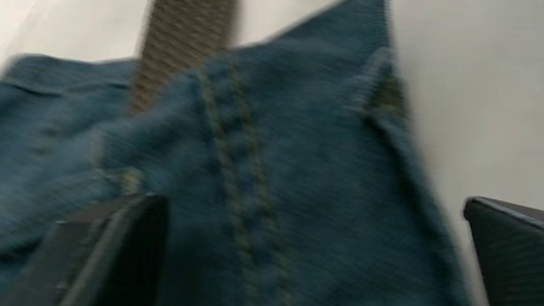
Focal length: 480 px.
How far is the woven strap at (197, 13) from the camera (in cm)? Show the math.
Real size ≈ 2.6 cm
Opposite edges: (153, 3), (230, 22)
Size in pixels = sqrt((230 - 153)^2 + (22 - 3)^2) = 79 px
Depth = focal length * real size / size in pixels = 480 * 2.6 / 79 = 15.8 cm
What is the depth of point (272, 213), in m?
0.095
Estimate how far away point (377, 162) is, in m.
0.099
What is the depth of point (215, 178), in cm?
10.0
